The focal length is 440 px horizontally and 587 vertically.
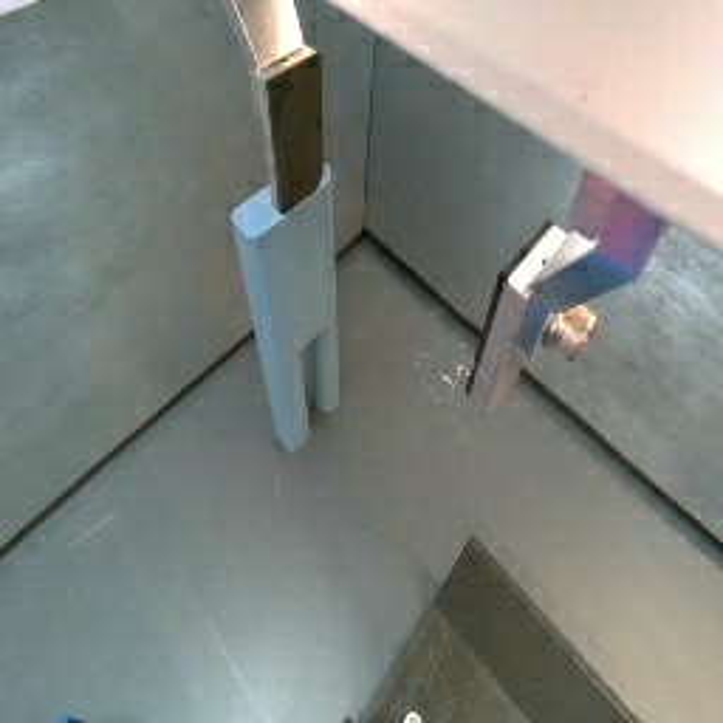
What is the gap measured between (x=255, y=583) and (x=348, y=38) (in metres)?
0.339

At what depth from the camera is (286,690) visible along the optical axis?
248mm

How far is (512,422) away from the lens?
32.6 cm

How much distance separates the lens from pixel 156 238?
31.7cm

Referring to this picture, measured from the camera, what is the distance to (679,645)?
0.257 meters

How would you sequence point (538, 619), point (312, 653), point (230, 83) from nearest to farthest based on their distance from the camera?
point (538, 619), point (312, 653), point (230, 83)

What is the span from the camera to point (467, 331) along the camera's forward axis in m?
0.365

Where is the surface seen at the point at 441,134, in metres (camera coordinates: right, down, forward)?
(0.075, -0.146, 0.371)

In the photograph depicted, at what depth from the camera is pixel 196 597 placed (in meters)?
0.271

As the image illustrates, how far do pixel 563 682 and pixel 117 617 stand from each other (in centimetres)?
25.5

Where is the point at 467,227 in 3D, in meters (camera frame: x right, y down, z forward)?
(0.093, -0.084, 0.361)

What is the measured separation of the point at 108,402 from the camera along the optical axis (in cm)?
30.7

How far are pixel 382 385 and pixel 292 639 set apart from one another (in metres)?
0.149

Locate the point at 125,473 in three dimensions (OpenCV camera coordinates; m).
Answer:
(-0.160, 0.057, 0.310)

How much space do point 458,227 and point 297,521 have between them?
0.217 metres

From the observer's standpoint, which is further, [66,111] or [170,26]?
[170,26]

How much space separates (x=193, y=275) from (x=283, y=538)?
0.527 feet

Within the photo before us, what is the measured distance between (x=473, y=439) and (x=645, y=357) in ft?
0.397

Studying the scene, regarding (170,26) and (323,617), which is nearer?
(323,617)

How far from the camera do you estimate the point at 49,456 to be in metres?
0.290

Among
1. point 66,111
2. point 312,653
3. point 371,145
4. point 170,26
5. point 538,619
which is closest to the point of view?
point 538,619

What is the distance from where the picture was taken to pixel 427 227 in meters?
0.380

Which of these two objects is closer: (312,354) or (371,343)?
(312,354)
